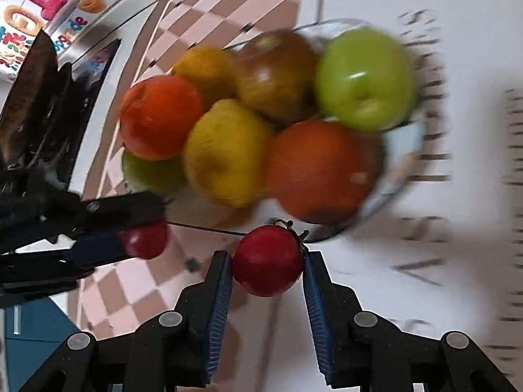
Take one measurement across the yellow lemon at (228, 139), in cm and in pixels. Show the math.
Real span ≈ 6.4 cm
Opposite edges: (218, 203), (235, 100)
Span in pixels = √((235 - 218)² + (203 - 100)²) = 104 px
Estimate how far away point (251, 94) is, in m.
0.183
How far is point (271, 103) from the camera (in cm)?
17.8
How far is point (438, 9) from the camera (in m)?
0.186
